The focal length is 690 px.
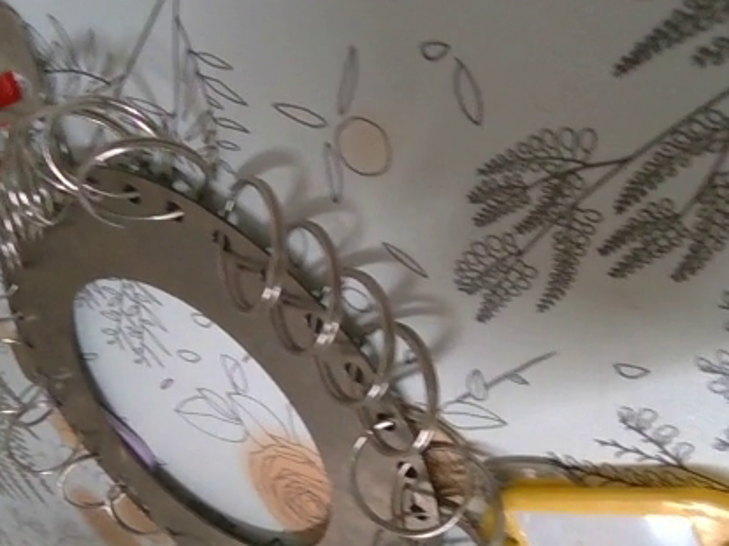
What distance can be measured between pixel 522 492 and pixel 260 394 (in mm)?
62

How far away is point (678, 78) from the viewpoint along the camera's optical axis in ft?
0.248

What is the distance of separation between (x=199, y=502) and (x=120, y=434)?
0.032 meters

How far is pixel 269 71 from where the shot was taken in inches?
4.10

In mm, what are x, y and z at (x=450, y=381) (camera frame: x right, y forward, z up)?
(14, 117, -19)

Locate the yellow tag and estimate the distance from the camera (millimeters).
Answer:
(647, 545), 106 millimeters

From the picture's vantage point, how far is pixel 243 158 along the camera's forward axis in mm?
117

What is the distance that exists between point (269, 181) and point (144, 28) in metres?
0.032

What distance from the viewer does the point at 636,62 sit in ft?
0.252

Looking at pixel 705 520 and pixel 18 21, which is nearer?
pixel 705 520

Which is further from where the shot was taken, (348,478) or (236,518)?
(236,518)

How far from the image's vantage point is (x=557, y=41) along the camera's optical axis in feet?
0.263

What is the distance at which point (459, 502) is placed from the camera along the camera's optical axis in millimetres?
132

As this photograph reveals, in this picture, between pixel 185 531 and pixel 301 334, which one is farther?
pixel 185 531

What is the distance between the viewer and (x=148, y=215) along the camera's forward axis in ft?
0.437

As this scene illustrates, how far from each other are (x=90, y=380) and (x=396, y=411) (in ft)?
0.365

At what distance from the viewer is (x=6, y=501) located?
0.345 m

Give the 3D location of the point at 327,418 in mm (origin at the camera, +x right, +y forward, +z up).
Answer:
(-8, 139, -30)
